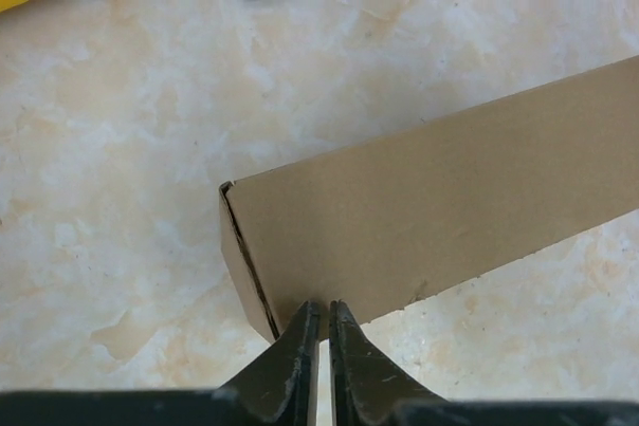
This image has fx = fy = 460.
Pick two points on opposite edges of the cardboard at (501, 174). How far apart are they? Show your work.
Physical size ≈ 6.1 cm
Edges: (480, 105), (527, 253)
Apparent size = √((527 - 480)² + (253 - 105)²) = 155 px
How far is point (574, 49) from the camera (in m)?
0.408
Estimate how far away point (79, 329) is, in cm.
30.3
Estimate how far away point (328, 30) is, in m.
0.358
